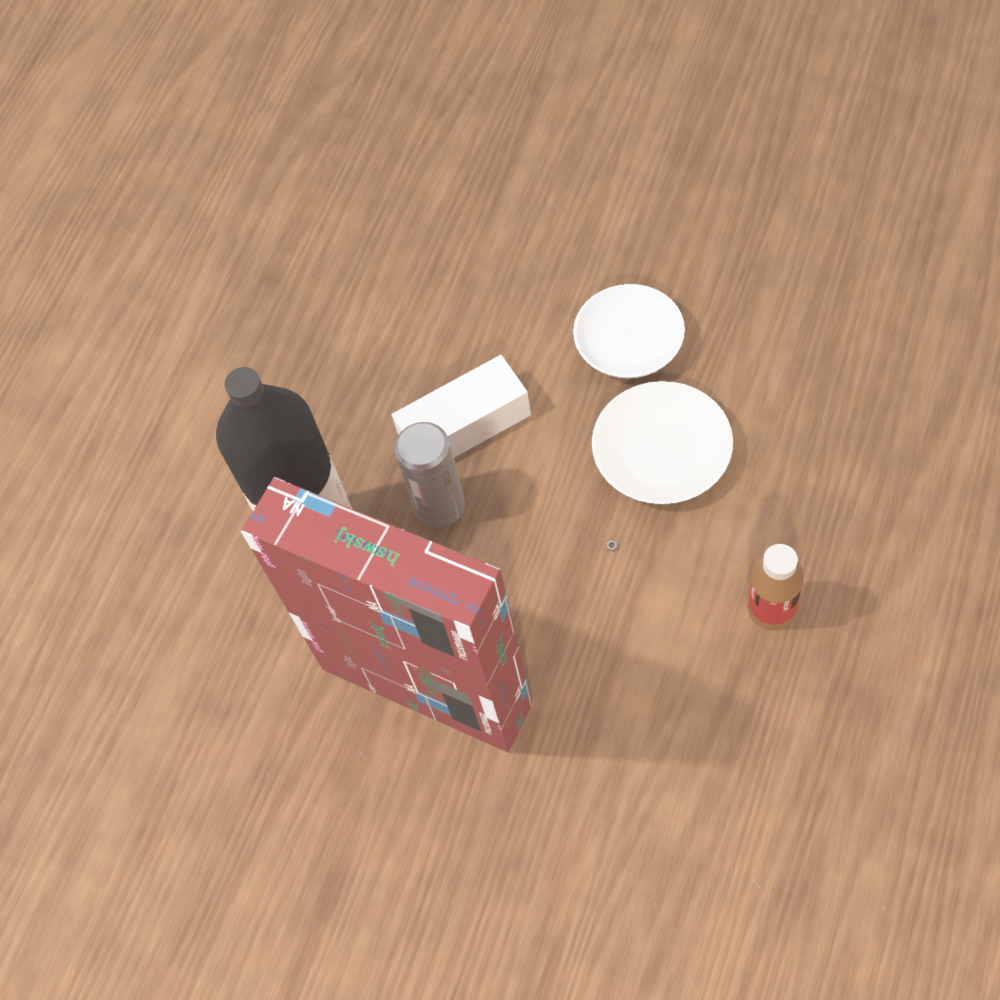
What's the distance from my viewpoint to the bowl @ (628, 331)?
Answer: approx. 5.1ft
What's the distance from my viewpoint to the bottle @ (775, 588)?
Answer: approx. 4.3ft
What's the distance from my viewpoint to the can @ (430, 474)?
Answer: approx. 4.5ft
